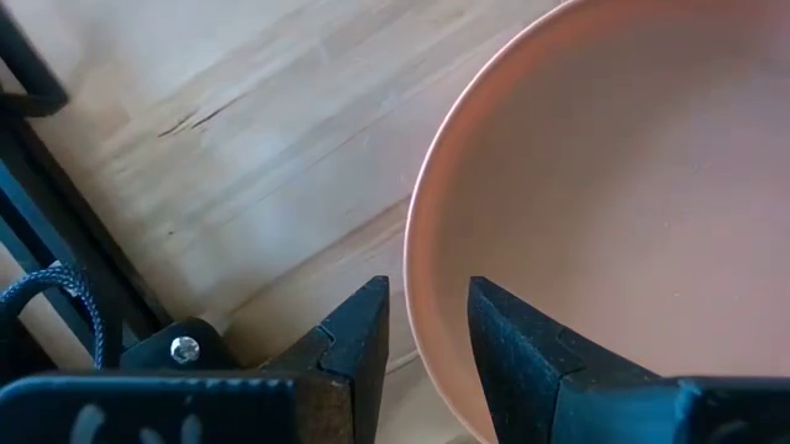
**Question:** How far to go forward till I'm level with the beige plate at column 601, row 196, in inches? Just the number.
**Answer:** 2

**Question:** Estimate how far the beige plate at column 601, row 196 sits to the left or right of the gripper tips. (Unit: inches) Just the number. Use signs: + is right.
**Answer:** 3

